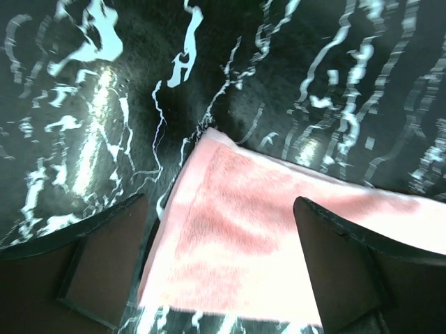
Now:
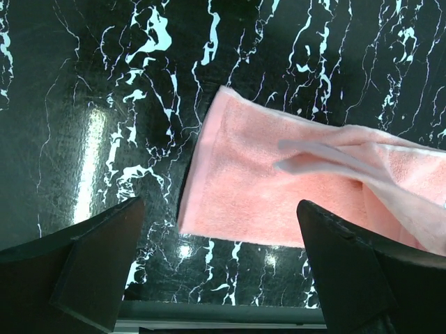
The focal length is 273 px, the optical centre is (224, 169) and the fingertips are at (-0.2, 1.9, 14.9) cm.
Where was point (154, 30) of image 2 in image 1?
[95, 29]
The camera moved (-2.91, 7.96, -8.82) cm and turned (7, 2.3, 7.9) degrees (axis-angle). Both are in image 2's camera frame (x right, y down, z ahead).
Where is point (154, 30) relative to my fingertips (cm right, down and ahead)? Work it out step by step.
In image 1: (95, 29)
Lens distortion: small
Corrected for the turn = (95, 29) rotated by (-7, -2.3, -7.9) degrees = (73, 85)
Disparity in x = 73 − 154 = -81 px
Pixels from centre = 73 − 224 = -151 px
Depth = (focal length × move right − pixels from centre × move ahead) / disparity = (273 × (-2.91) − (-151) × (-8.82)) / (-81) = (-794.43 − 1331.82) / (-81) = -2126.25 / (-81) = 26.2 cm
Right of the camera ≈ -6.8 cm
Down from the camera ≈ -13.5 cm
Offset = (right, down, depth) − fingertips = (-6.8, -13.5, 26.2) − (-0.2, 1.9, 14.9) = (-6.6, -15.4, 11.3) cm
Between the fingers? no
